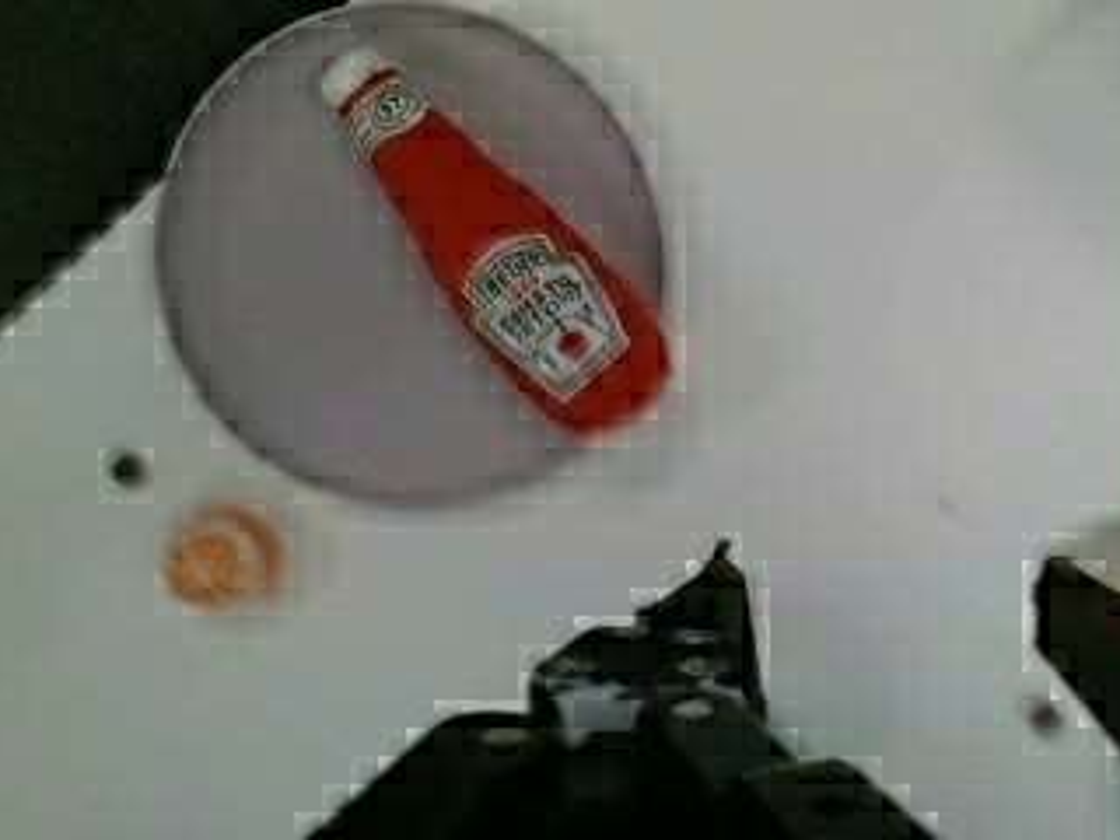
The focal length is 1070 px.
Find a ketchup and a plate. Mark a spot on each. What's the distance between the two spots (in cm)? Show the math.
Ketchup: at (502, 264), depth ≈ 48.6 cm
Plate: at (281, 351), depth ≈ 52.9 cm
Difference in the image plane ≈ 12.1 cm
Depth difference = 52.9 - 48.6 = 4.3 cm
Total distance = sqrt(difference in the image plane^2 + depth difference^2) = sqrt(12.1^2 + 4.3^2) = 12.8 cm
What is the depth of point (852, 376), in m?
0.55
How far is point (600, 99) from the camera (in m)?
0.55
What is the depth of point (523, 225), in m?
0.49
